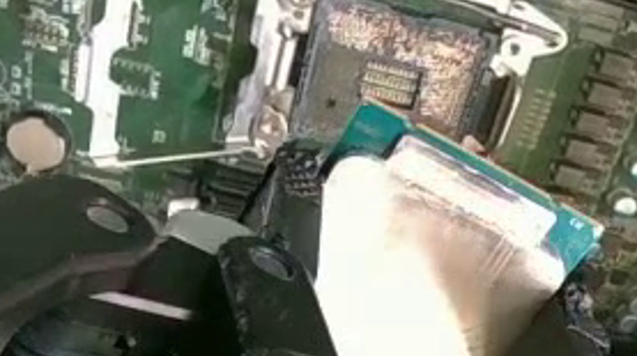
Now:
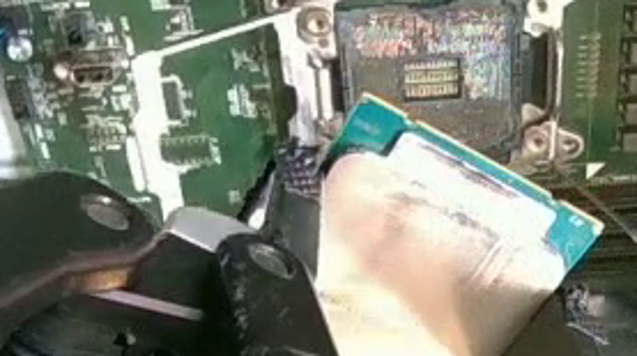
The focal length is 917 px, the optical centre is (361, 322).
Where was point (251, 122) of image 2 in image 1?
[200, 69]
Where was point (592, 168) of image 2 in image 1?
hidden
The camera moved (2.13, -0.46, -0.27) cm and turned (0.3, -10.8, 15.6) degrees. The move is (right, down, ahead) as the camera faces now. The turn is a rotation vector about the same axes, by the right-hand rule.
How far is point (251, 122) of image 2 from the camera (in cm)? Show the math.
Match in image 1: (200, 69)
Lens distortion: small
Without the rotation = (200, 69) rotated by (-0.3, 10.8, -15.6) degrees = (313, 108)
Disparity in x = 313 − 251 = 62 px
Pixels from centre = 313 − 361 = -48 px
Depth = (focal length × move right − pixels from centre × move ahead) ÷ disparity = (917 × 2.13 − (-48) × (-0.27)) ÷ 62 = (1953.21 − 12.96) ÷ 62 = 1940.25 ÷ 62 = 31.3 cm
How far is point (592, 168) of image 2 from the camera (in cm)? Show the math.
Match in image 1: hidden, so can't triangulate
Estimated depth ≈ 32.1 cm
